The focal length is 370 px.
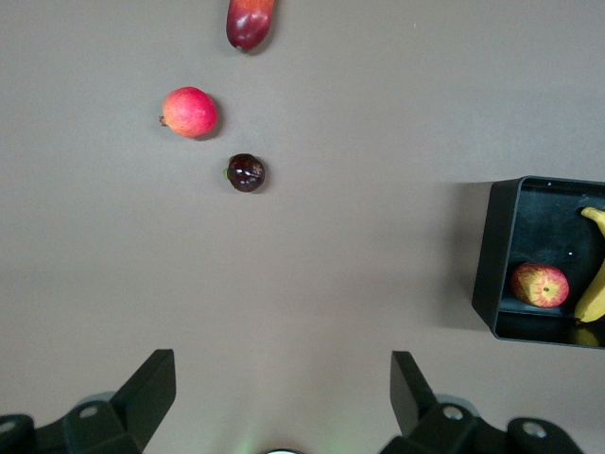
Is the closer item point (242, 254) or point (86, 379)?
point (242, 254)

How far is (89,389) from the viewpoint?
0.692m

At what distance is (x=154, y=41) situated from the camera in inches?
23.25

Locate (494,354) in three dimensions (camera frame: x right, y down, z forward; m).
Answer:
(0.339, 0.220, 0.651)

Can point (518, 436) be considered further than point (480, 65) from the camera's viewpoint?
No

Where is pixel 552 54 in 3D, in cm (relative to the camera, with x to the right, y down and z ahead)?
(38.8, -27.7, 57.0)

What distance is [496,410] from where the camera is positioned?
2.189 feet

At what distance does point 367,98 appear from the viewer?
59.1cm

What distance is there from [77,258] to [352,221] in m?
0.493

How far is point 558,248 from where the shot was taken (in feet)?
2.019

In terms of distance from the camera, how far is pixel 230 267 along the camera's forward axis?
2.113 ft

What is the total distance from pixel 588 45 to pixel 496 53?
0.454ft

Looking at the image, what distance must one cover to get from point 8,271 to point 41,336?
131mm

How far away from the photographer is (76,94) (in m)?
0.608

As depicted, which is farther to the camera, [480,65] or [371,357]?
[371,357]

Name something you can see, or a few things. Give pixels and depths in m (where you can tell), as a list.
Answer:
- maroon fruit (246, 172): 0.567 m
- box (492, 248): 0.566 m
- banana (594, 288)
- apple (540, 285): 0.566 m

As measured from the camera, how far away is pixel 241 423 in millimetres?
690

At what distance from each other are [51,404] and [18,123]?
0.523m
